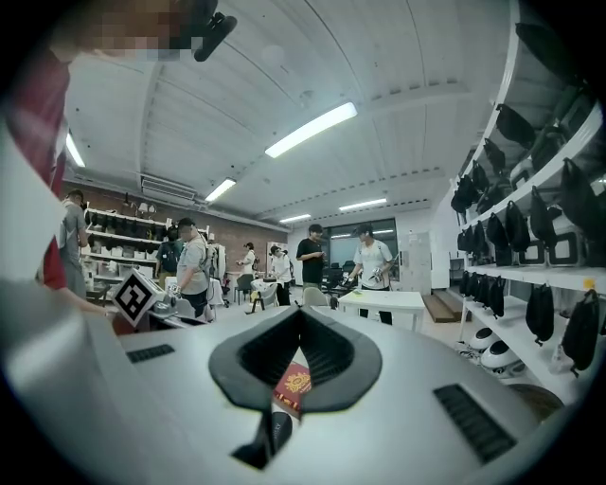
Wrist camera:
viewer distance to point (401, 285):
11 ft.
point (206, 168) distance from viewpoint:
8 ft.
sensor-to-point (278, 268) distance:
10 ft.
depth reading for point (244, 206):
14 ft.
camera range to point (329, 271):
15 ft.
point (347, 268) z-depth:
14 ft.
